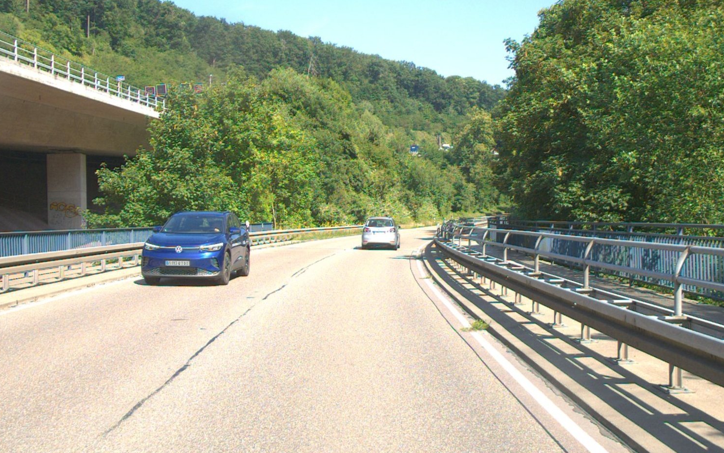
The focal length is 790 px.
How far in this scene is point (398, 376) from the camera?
300 inches

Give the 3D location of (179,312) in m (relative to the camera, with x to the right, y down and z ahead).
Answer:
(-2.83, 1.27, 12.22)

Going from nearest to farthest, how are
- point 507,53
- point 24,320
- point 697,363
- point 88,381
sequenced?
point 697,363, point 88,381, point 24,320, point 507,53

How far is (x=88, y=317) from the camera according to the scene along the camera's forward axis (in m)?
11.5

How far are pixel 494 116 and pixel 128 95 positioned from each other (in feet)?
123

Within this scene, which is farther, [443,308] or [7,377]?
[443,308]

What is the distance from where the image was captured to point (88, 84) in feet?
167

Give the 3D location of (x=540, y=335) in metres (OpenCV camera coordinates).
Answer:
(2.20, 1.29, 9.75)

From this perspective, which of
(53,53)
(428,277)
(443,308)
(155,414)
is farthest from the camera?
(53,53)

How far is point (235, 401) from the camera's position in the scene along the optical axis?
21.5ft

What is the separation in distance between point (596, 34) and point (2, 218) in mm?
43560

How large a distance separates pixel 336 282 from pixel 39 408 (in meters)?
12.1

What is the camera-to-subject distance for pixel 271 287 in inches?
653

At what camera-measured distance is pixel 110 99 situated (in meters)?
51.4

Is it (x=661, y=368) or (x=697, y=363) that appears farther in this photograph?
(x=661, y=368)

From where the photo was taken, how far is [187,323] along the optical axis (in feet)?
36.2

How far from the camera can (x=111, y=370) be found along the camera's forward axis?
772 cm

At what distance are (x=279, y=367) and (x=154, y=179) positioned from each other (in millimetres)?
27438

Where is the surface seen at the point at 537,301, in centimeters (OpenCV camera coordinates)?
(270, 109, 1216)

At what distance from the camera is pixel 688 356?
5830 millimetres

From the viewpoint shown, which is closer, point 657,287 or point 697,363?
point 697,363

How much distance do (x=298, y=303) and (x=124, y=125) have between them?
57926 millimetres

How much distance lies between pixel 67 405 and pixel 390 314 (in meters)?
6.81
